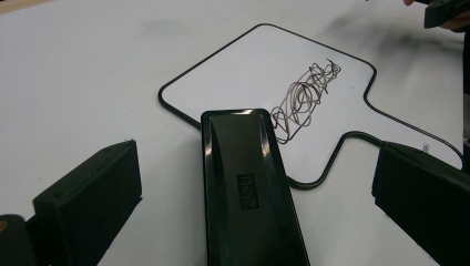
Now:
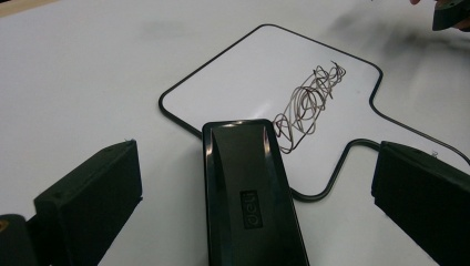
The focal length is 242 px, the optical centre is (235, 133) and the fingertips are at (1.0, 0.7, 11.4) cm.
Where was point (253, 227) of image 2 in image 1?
[249, 208]
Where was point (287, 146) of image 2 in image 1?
[284, 137]
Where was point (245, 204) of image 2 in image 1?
[242, 186]
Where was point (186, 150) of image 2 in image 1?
[185, 139]
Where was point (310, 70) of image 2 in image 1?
[306, 67]
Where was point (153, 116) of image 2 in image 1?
[152, 108]
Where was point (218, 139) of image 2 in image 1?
[217, 126]
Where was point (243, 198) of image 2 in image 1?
[240, 181]
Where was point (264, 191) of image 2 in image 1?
[261, 175]
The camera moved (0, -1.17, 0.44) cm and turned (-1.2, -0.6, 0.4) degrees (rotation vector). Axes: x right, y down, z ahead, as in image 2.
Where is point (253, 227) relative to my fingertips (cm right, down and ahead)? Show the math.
Same point in image 1: (249, 208)
Lens distortion: small
With the camera's turn undone = (249, 208) rotated by (1.2, 0.6, -0.4) degrees = (252, 202)
Parallax in y = 202 - 227 = -25 px
Pixels from centre = 202 - 133 = 69 px
Depth = (focal length * move down - pixels from centre * move ahead) / parallax = (242 * (-1.17) - 69 * 0.44) / (-25) = (-283.14 - 30.36) / (-25) = -313.5 / (-25) = 12.5 cm
Right of the camera = (x - centre x) * depth / focal length = (253 - 235) * 12.5 / 242 = 0.9 cm
Down from the camera = (y - centre y) * depth / focal length = (227 - 133) * 12.5 / 242 = 4.9 cm
From the fingertips = (right, down, depth) - fingertips = (0.9, 4.9, 12.5) - (1.0, 0.7, 11.4) = (-0.1, 4.2, 1.1) cm
Between the fingers? no
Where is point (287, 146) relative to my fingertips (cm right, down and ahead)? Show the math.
Same point in image 1: (284, 137)
Lens distortion: small
With the camera's turn undone = (284, 137) rotated by (1.2, 0.6, -0.4) degrees = (287, 132)
Parallax in y = 132 - 146 = -14 px
Pixels from centre = 132 - 133 = -1 px
Depth = (focal length * move down - pixels from centre * move ahead) / parallax = (242 * (-1.17) - (-1) * 0.44) / (-14) = (-283.14 - (-0.44)) / (-14) = -282.7 / (-14) = 20.2 cm
Right of the camera = (x - centre x) * depth / focal length = (287 - 235) * 20.2 / 242 = 4.3 cm
Down from the camera = (y - centre y) * depth / focal length = (146 - 133) * 20.2 / 242 = 1.1 cm
From the fingertips = (right, down, depth) - fingertips = (4.3, 1.1, 20.2) - (1.0, 0.7, 11.4) = (3.3, 0.4, 8.8) cm
Between the fingers? no
